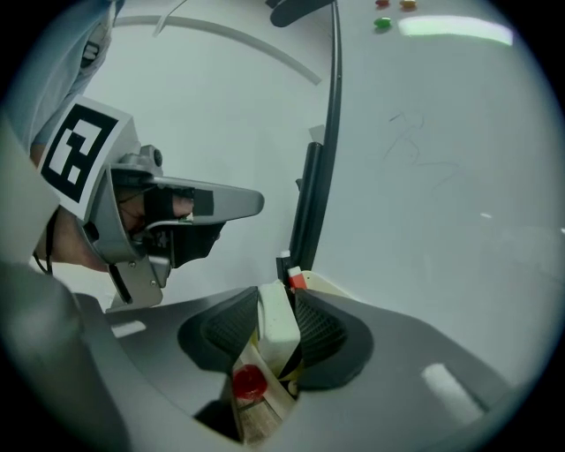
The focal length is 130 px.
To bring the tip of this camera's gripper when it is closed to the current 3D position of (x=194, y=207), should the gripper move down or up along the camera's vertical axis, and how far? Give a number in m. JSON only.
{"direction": "up", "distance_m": 0.066}

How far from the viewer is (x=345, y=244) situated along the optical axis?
0.14 meters

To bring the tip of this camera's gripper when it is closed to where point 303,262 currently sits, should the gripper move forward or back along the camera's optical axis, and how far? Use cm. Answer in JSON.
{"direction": "forward", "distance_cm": 6.6}

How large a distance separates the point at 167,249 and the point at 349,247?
19.7cm

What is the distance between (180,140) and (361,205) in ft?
2.54

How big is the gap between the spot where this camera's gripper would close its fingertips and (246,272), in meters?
0.79

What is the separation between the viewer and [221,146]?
0.59 meters

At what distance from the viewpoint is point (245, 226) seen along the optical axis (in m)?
0.76

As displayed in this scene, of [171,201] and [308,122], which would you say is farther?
[308,122]

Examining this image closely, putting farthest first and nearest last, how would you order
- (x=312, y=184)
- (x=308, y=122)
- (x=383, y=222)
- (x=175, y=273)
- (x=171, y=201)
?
1. (x=308, y=122)
2. (x=175, y=273)
3. (x=312, y=184)
4. (x=383, y=222)
5. (x=171, y=201)

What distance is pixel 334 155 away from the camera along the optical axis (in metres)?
0.14

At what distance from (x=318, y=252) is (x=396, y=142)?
146 millimetres

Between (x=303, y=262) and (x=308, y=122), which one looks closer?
(x=303, y=262)

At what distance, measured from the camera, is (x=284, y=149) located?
0.79m

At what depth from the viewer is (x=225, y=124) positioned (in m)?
0.58

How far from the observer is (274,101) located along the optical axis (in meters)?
0.67

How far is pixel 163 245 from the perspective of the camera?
115 mm

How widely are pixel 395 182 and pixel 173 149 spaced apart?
792 mm

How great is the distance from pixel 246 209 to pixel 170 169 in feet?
2.17

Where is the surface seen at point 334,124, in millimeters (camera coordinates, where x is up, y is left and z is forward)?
(126, -65, 138)

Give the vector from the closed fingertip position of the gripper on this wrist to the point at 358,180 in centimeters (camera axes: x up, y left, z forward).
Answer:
(9.8, -8.6, 1.7)

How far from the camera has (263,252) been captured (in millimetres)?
861

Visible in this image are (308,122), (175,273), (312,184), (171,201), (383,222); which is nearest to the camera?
(171,201)

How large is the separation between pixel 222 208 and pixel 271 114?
88.4 centimetres

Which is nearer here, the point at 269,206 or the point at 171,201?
the point at 171,201

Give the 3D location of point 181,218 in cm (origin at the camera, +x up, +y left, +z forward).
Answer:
(0.5, 7.8, 8.9)

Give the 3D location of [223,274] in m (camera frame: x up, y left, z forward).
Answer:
(-0.297, 0.349, 0.733)
